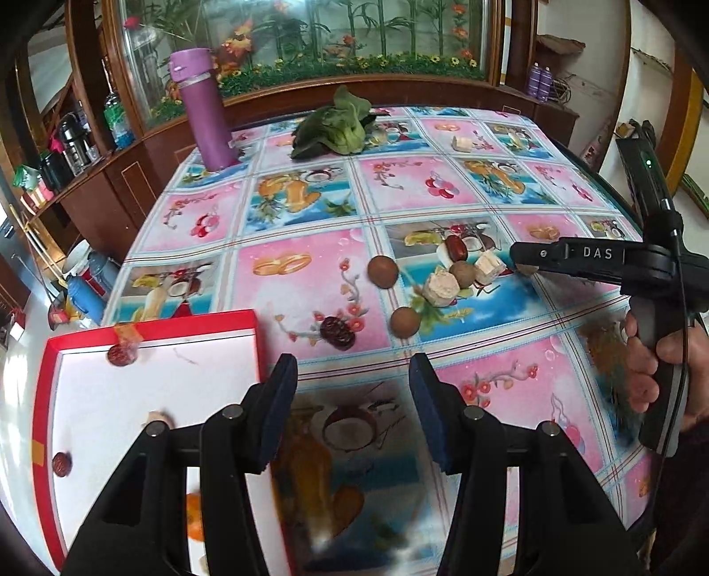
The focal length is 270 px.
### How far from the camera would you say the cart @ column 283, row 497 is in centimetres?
This image doesn't seem to have a cart in it.

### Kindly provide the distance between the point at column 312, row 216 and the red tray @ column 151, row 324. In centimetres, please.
18.9 centimetres.

